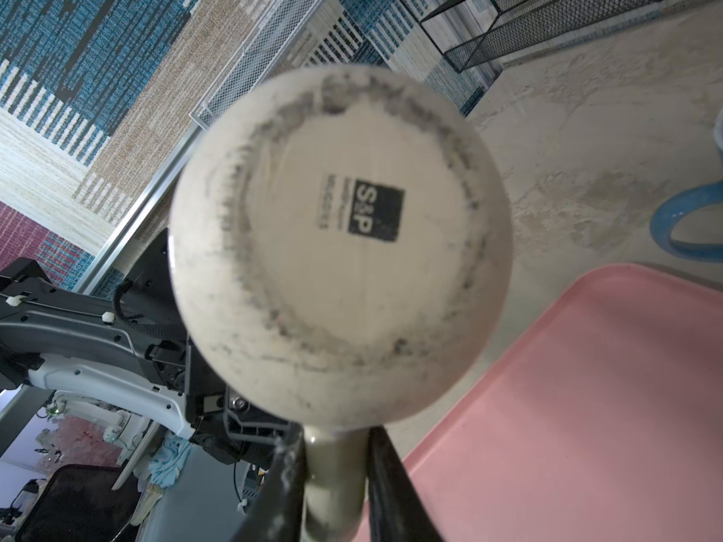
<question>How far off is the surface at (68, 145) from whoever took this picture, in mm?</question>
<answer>It's about 512 mm away.</answer>
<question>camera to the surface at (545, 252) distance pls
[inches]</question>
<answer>Depth: 13.4 in.</answer>
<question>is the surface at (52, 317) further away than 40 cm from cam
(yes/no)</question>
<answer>No</answer>
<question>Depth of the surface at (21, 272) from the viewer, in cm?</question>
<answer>29.0 cm.</answer>
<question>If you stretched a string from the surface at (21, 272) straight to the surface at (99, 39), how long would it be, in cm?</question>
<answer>About 43.0 cm, straight-line.</answer>
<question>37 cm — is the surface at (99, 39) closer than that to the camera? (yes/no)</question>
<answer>No</answer>
